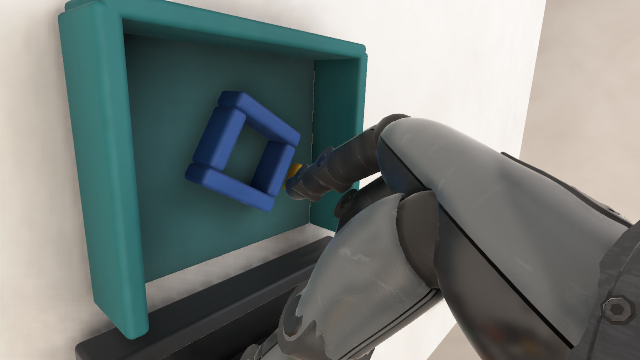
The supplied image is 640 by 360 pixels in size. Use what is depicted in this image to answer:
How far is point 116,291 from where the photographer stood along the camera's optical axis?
157 mm

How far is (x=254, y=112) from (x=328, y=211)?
0.11 meters

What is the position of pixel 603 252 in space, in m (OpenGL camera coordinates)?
(0.045, -0.012, -0.057)

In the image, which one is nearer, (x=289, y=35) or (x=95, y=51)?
(x=95, y=51)

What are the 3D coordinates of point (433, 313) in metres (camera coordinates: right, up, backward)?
(0.198, -0.233, -0.624)

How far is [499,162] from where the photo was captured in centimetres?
8.4

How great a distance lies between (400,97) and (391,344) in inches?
13.51

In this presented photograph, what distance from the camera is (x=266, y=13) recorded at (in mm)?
239

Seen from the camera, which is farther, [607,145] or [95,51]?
[607,145]

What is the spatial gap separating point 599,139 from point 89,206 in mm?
2343

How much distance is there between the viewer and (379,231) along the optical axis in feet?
0.29

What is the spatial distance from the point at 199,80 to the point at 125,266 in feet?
0.36

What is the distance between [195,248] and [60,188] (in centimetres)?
8.2

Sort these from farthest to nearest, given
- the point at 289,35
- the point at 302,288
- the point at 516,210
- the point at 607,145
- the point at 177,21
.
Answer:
the point at 607,145
the point at 289,35
the point at 177,21
the point at 302,288
the point at 516,210

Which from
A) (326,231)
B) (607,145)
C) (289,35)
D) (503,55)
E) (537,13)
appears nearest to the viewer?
(289,35)

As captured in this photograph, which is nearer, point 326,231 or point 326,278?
point 326,278

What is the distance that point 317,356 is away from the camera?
0.10 metres

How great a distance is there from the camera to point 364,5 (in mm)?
318

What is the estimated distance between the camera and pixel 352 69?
255mm

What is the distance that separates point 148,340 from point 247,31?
162 millimetres

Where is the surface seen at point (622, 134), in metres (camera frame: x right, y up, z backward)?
(1.540, 0.232, -1.817)

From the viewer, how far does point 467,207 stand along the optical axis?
0.242 ft

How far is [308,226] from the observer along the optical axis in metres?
0.32
